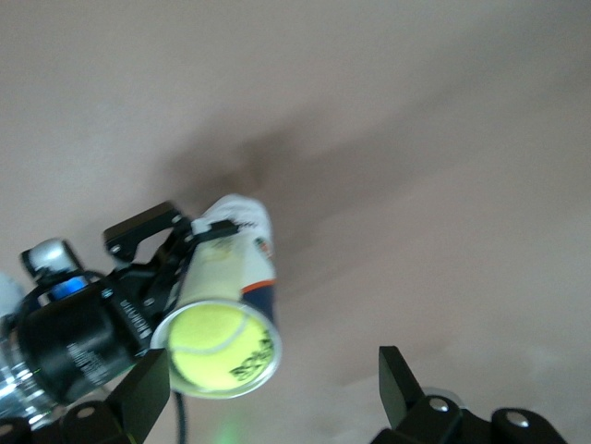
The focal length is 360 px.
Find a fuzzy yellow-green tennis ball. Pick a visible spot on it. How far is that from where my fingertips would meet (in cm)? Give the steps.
Where the fingertips would meet: pixel (274, 353), depth ≈ 16.4 cm
Fuzzy yellow-green tennis ball: pixel (220, 347), depth ≈ 21.6 cm
Ahead = object depth - fingertip depth = 21.6 - 16.4 = 5.2 cm
Right of the fingertips ≈ -3.6 cm
Down from the fingertips ≈ 1.5 cm
Straight-line distance = √(ahead² + right² + down²) = √(5.2² + (-3.6)² + 1.5²) = 6.5 cm
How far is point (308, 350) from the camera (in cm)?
54.0
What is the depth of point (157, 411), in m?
0.14
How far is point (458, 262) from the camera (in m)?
0.45
